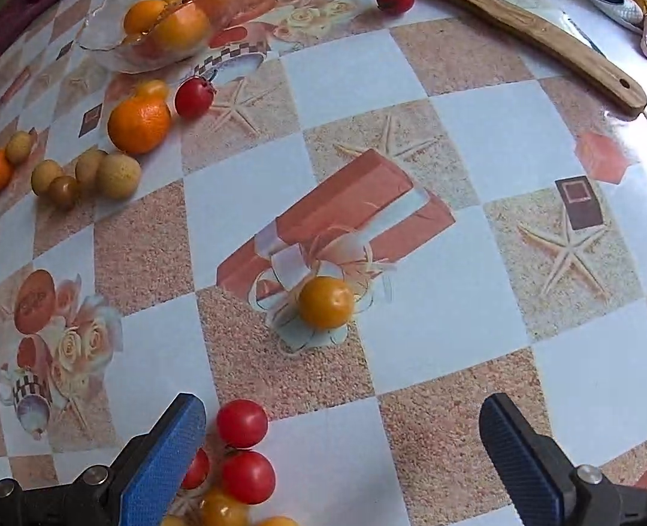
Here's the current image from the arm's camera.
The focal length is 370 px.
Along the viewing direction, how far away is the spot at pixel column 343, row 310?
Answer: Its depth is about 13.2 cm.
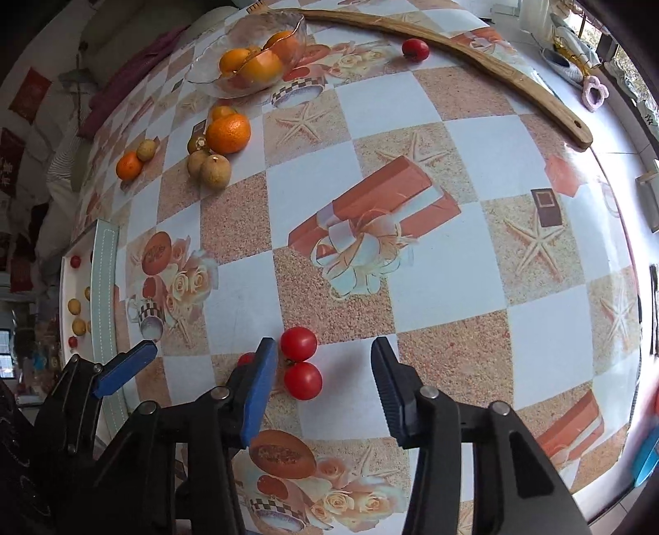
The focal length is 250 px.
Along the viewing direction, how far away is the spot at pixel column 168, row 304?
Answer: Its depth is about 18.8 cm.
